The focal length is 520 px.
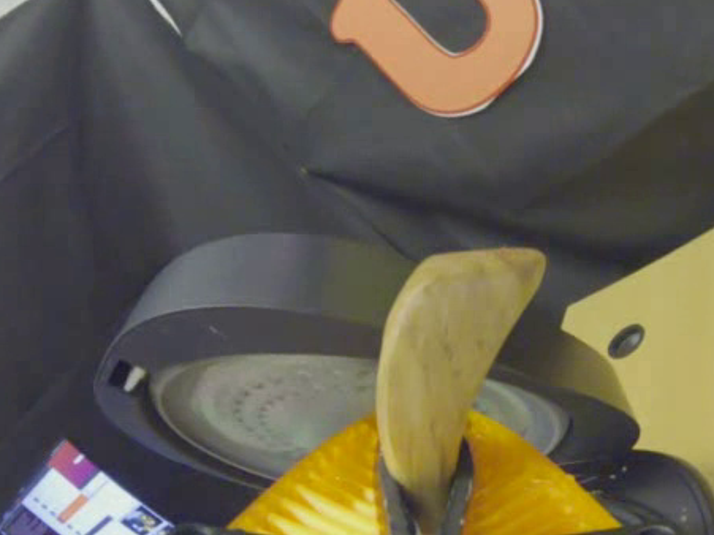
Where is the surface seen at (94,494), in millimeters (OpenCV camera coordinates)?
(-620, 607, 975)

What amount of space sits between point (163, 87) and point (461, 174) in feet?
2.250

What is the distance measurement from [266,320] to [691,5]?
0.613 m

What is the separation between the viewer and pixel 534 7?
569 millimetres

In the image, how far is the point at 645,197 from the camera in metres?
0.678

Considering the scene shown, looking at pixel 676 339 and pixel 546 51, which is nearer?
pixel 676 339

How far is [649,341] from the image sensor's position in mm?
560

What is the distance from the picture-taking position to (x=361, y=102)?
0.883 meters

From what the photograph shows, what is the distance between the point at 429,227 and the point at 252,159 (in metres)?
0.399

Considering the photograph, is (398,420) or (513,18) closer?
(398,420)

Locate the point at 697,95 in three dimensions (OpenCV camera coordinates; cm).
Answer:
(42.1, -23.7, 51.3)

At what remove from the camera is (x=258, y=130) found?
1.048 meters

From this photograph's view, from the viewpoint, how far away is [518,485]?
101mm

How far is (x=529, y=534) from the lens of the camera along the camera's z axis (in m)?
0.084

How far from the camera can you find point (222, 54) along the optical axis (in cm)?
100.0

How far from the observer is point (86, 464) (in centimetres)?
100.6

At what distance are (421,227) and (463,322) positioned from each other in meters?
0.931

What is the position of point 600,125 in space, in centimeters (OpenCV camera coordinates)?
(33.2, -21.8, 63.1)

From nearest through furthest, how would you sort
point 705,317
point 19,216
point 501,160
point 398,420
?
point 398,420 < point 705,317 < point 501,160 < point 19,216

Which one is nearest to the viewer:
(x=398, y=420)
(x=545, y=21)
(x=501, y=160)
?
(x=398, y=420)

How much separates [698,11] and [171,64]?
40.20 inches

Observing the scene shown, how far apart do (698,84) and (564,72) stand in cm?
18.7

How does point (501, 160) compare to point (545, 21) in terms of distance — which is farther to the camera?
point (501, 160)
